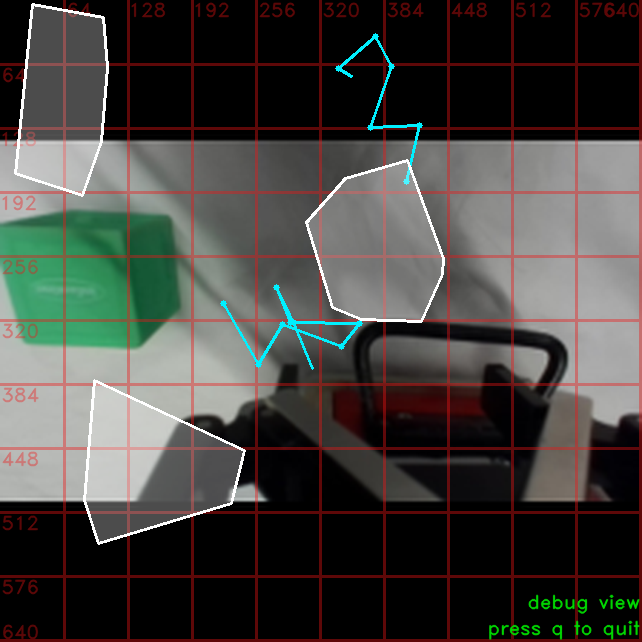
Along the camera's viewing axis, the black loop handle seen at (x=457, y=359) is 21.4 centimeters out.
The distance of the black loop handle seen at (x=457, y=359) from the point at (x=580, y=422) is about 11.7 centimeters.
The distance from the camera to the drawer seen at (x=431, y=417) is 17.4 centimeters.
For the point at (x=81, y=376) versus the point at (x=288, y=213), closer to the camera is the point at (x=288, y=213).
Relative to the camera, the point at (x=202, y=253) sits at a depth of 19.4 centimeters.
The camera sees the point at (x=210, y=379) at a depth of 22.4 centimeters.
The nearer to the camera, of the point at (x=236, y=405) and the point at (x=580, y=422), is the point at (x=580, y=422).
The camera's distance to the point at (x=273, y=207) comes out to 18.4 centimeters.
